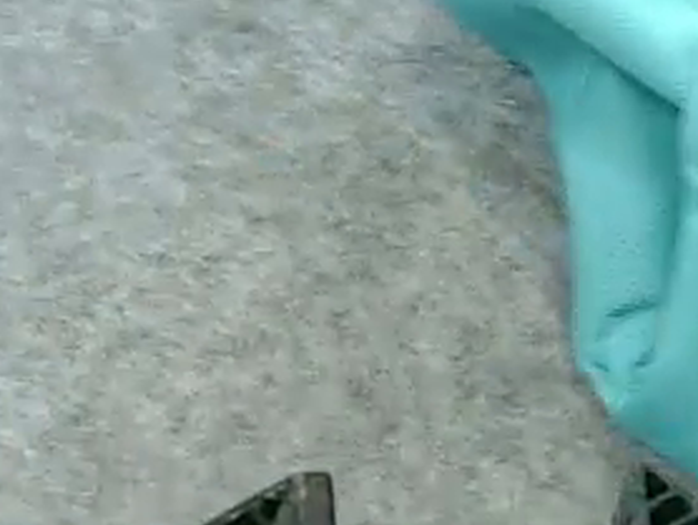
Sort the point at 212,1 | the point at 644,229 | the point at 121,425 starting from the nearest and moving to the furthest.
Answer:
the point at 644,229 < the point at 121,425 < the point at 212,1

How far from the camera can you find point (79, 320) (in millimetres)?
216

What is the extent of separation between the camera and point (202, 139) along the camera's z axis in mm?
224

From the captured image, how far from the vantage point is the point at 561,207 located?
20.8 centimetres

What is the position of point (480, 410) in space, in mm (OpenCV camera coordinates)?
(23, 26, 198)

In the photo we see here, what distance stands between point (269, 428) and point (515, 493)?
4.5cm

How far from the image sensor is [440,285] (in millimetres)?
206

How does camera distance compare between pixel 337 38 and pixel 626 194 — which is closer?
pixel 626 194

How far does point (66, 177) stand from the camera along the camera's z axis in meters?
0.226

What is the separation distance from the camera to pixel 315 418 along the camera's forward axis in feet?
0.664

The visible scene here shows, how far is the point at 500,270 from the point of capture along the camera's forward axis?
0.205 metres

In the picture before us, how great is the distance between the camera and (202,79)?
0.228m

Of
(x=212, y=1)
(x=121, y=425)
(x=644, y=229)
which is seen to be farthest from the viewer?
(x=212, y=1)

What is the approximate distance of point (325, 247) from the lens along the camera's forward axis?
0.697 ft

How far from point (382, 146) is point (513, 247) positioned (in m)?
0.032

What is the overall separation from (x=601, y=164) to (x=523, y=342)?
34mm

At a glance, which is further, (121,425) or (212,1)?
(212,1)

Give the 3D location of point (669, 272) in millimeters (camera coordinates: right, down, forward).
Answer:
(51, 2, 182)

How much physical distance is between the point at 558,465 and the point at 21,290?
0.348 feet

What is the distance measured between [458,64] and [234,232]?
2.11 inches

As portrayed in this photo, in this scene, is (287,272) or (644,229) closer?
(644,229)

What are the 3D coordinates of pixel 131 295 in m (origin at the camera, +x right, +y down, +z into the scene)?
(-0.041, 0.006, 0.216)

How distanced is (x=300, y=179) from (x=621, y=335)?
0.068 meters
